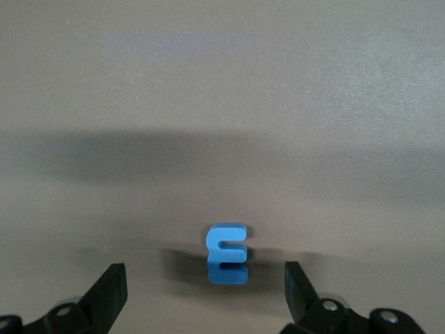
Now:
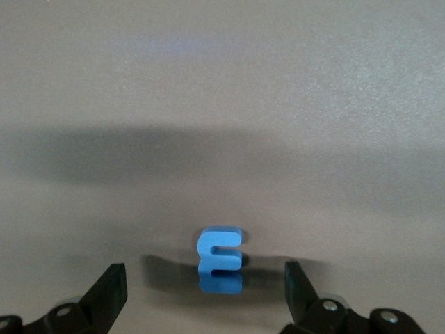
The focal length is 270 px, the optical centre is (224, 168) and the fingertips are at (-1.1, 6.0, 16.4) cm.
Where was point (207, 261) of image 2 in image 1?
[215, 254]
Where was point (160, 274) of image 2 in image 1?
[172, 266]
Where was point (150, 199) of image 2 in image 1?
[162, 198]
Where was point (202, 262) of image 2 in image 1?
[211, 256]
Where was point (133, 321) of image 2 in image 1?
[147, 311]
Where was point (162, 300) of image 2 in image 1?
[174, 291]
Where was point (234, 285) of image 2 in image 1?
[240, 276]
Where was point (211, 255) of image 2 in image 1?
[219, 249]
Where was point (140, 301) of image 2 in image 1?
[153, 292]
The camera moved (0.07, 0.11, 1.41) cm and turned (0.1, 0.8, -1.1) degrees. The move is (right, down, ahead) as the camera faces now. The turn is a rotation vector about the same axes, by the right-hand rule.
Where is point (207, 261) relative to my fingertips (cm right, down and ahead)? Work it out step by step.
In image 1: (215, 254)
Lens distortion: small
With the camera's turn undone = (215, 254) rotated by (-0.1, -0.8, 1.1) degrees = (210, 254)
Parallax in y = 254 - 261 = -7 px, too small to triangulate
Estimated depth ≈ 14.8 cm
Right of the camera = (x - centre x) × depth / focal length = (207 - 224) × 14.8 / 270 = -0.9 cm
Down from the camera = (y - centre y) × depth / focal length = (261 - 168) × 14.8 / 270 = 5.1 cm
From the fingertips = (right, down, depth) - fingertips = (-0.9, 5.1, 14.8) - (-1.1, 6.0, 16.4) = (0.2, -0.9, -1.6) cm
Would the fingertips close on that exact spot? maybe
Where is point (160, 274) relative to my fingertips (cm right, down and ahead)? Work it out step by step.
In image 1: (172, 266)
Lens distortion: small
With the camera's turn undone = (172, 266) rotated by (-0.1, -0.8, 1.1) degrees = (166, 266)
Parallax in y = 266 - 274 = -8 px, too small to triangulate
Estimated depth ≈ 16.1 cm
Right of the camera = (x - centre x) × depth / focal length = (160 - 224) × 16.1 / 270 = -3.8 cm
Down from the camera = (y - centre y) × depth / focal length = (274 - 168) × 16.1 / 270 = 6.3 cm
From the fingertips = (right, down, depth) - fingertips = (-3.8, 6.3, 16.1) - (-1.1, 6.0, 16.4) = (-2.7, 0.3, -0.3) cm
Would the fingertips close on that exact spot? maybe
